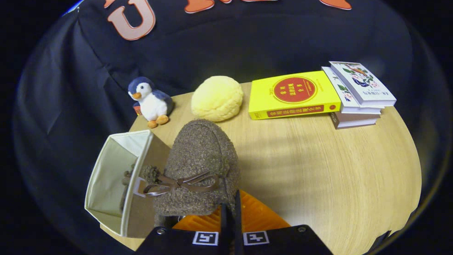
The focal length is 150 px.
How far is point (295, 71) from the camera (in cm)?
56.7
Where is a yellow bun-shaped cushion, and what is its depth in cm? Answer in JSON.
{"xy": [217, 98], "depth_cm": 42.3}
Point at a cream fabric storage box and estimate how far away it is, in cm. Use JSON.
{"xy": [110, 175], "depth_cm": 30.5}
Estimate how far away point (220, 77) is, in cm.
49.2
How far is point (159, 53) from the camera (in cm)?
60.4
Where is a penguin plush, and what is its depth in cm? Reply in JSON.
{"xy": [152, 102], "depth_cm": 51.9}
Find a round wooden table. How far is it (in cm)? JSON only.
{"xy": [329, 175], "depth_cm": 28.3}
